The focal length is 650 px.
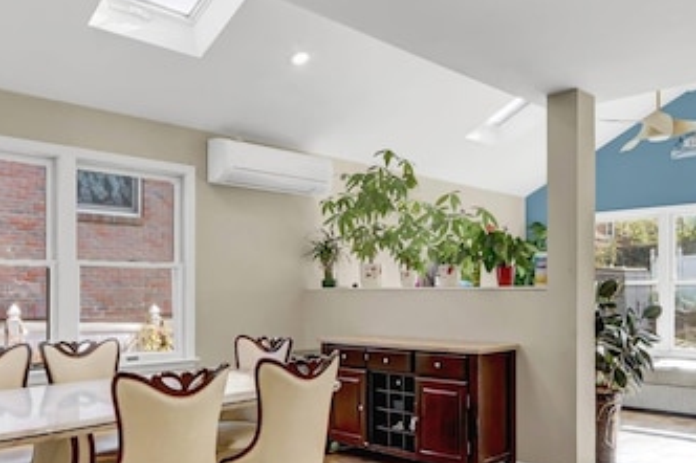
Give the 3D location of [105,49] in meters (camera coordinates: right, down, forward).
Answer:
(-1.53, -1.15, 4.34)

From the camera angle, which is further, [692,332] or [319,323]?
[692,332]

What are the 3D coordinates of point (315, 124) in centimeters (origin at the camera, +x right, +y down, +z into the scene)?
(-27, -92, 579)

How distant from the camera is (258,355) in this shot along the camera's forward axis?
3.93 metres

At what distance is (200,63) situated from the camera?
4.70 meters

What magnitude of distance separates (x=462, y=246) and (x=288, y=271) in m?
1.76

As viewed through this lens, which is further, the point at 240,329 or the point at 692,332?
the point at 692,332

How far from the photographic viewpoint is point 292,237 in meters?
6.00

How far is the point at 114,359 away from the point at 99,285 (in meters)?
1.07

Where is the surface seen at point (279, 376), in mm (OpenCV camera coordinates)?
(-295, 639, 2847)

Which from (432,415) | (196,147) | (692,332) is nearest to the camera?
(432,415)

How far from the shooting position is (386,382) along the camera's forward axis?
15.2ft

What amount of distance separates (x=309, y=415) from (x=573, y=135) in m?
2.49

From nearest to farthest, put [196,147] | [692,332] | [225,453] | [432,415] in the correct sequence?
[225,453], [432,415], [196,147], [692,332]

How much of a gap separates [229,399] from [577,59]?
8.56 feet

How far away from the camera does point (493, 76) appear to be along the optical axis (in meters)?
4.00

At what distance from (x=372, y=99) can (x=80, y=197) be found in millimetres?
2472

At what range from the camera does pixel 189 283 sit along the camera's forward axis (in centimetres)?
526

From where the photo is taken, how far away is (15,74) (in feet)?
14.2

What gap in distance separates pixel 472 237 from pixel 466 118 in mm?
2116

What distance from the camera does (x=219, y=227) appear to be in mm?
5482

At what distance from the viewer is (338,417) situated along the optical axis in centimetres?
495

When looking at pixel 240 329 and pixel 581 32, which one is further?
pixel 240 329
